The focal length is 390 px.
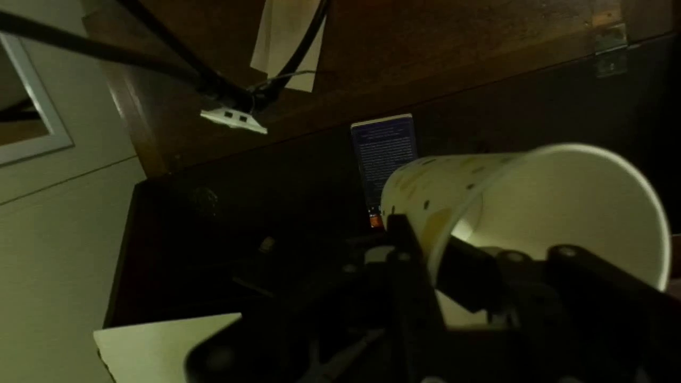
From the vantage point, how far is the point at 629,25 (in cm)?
56.0

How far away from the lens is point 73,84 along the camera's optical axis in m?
1.14

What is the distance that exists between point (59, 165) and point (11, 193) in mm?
142

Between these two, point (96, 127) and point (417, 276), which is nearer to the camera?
point (417, 276)

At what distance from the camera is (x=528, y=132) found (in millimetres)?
637

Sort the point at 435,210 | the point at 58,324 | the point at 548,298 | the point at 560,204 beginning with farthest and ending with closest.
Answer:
the point at 58,324, the point at 560,204, the point at 435,210, the point at 548,298

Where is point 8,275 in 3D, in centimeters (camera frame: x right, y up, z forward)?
(-79.9, -19.7, 93.6)

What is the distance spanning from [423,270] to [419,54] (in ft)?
1.92

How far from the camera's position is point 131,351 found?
0.66m

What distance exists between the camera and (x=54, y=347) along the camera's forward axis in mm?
1006

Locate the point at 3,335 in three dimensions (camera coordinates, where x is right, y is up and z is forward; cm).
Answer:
(-79.2, -33.2, 91.4)

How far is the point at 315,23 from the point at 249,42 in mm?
134

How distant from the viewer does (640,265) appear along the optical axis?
0.16m

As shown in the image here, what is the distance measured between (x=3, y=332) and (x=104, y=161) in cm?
51.1

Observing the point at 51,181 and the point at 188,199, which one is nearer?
the point at 188,199

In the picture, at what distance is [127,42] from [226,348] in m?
0.84

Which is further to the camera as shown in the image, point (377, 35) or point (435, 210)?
point (377, 35)

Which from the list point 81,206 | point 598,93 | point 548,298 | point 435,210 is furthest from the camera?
point 81,206

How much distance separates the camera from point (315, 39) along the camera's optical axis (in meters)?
0.67

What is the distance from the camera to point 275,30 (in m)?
0.68

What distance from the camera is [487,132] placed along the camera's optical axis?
25.68 inches

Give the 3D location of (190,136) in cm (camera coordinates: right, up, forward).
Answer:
(-30.7, 11.4, 78.7)

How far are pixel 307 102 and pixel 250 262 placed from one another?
0.30 meters
